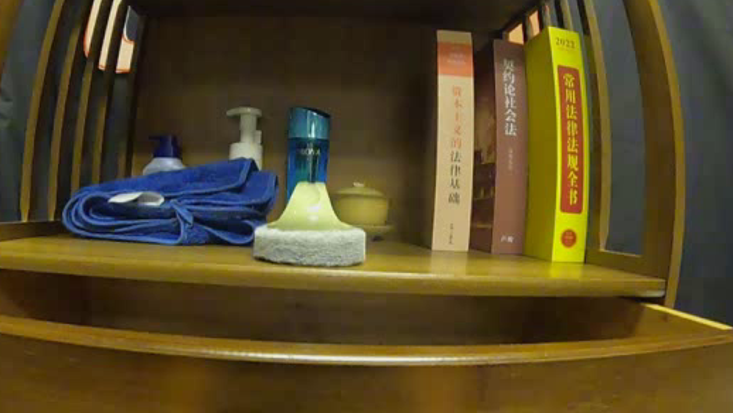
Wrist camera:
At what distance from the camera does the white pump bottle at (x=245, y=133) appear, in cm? 60.0 cm
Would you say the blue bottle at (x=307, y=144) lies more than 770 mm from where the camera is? nope
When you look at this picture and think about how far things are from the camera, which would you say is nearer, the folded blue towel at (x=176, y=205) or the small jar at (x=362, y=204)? the folded blue towel
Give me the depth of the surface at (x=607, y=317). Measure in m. 0.342 m
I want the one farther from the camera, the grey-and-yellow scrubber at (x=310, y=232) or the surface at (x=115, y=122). the surface at (x=115, y=122)
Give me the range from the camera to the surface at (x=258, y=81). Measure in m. 0.636 m
